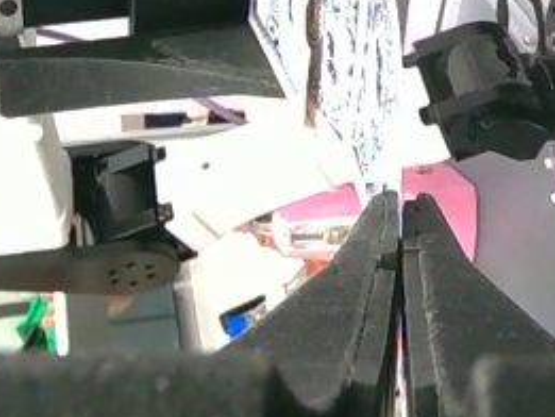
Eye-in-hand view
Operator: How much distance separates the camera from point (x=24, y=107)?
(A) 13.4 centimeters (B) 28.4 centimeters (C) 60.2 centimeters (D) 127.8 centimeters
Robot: B
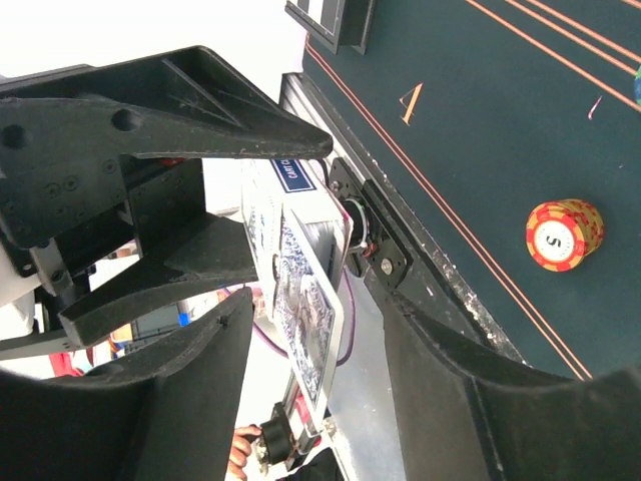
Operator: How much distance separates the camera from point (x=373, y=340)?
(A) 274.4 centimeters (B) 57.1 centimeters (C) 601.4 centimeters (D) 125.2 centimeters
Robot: B
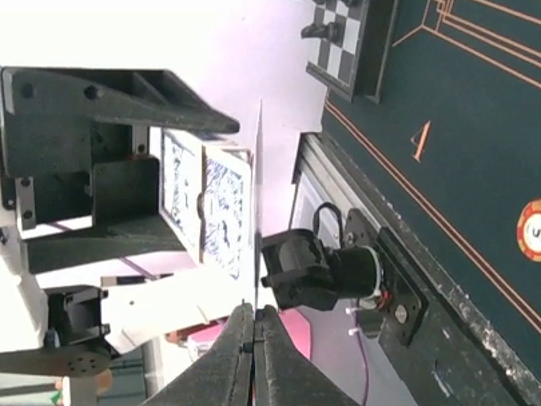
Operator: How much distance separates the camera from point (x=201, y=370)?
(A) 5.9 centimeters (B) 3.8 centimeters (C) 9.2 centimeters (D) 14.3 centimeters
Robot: C
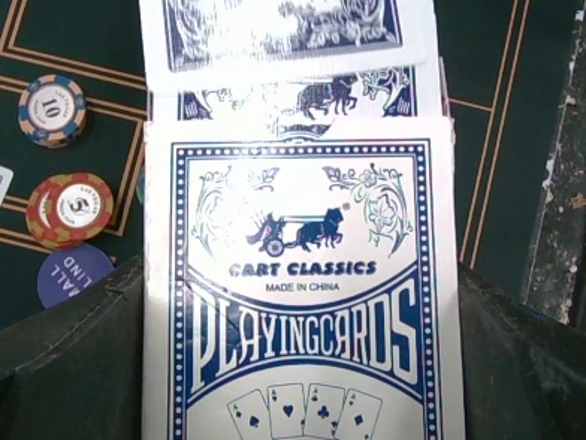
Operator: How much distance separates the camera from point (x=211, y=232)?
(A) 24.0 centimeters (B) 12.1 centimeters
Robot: B
